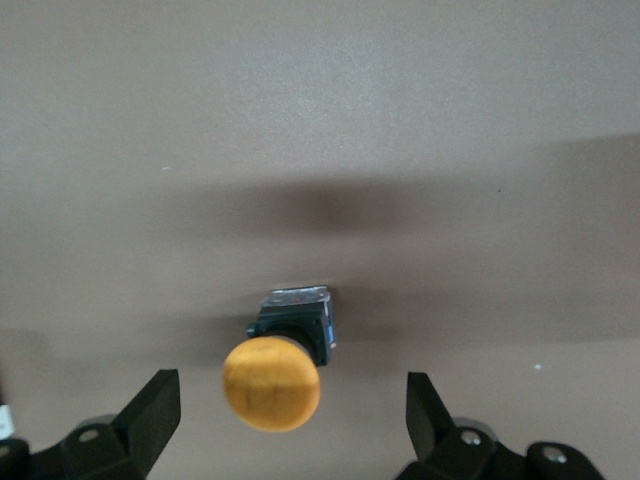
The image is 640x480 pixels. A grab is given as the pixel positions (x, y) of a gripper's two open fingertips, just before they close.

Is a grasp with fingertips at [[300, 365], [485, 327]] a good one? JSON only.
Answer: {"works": false, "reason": "finger_hits_object"}

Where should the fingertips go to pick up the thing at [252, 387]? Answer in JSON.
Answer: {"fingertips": [[214, 330], [346, 370]]}

